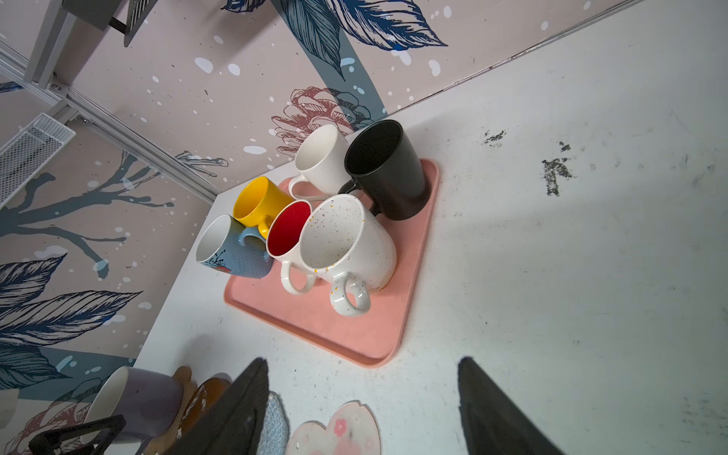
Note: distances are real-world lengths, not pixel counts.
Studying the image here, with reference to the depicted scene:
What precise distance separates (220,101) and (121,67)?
19.9 cm

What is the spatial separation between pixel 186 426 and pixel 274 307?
0.198 metres

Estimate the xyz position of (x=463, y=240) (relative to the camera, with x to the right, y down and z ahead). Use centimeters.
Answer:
(11.5, 1.8, 29.3)

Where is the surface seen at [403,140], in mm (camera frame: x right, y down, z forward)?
(45, -86, 283)

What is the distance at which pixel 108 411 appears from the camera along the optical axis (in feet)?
1.245

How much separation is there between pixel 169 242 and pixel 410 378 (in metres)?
0.773

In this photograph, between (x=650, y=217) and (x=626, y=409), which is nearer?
(x=626, y=409)

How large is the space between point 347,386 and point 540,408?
18.1 cm

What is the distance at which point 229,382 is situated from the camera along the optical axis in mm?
388

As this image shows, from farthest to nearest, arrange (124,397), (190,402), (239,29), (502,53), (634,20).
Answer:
(239,29) → (502,53) → (190,402) → (124,397) → (634,20)

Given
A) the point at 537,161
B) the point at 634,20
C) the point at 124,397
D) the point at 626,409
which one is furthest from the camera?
the point at 124,397

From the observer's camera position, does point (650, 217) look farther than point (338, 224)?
No

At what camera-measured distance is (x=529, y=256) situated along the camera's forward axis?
9.77 inches

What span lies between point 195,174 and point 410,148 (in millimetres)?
756

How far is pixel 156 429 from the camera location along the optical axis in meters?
0.384

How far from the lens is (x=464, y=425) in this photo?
8.9 centimetres

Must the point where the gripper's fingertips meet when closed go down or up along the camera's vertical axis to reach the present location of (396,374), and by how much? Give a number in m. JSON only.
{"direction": "down", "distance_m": 0.095}

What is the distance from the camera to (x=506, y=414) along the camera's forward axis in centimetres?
6.7

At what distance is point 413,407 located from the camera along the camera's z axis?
24.1 cm

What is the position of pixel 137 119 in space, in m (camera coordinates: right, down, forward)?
(-0.575, -0.248, 0.649)

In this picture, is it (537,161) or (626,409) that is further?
(537,161)

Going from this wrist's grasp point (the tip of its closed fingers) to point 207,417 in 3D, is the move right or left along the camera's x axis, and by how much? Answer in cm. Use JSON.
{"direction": "left", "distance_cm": 3.9}

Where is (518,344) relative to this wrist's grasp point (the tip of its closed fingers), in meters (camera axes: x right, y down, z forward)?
(0.135, 0.048, 0.126)

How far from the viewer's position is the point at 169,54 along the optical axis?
507mm

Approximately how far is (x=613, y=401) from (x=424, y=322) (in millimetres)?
146

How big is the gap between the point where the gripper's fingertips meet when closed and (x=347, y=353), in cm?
22.3

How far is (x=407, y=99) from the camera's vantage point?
50.8cm
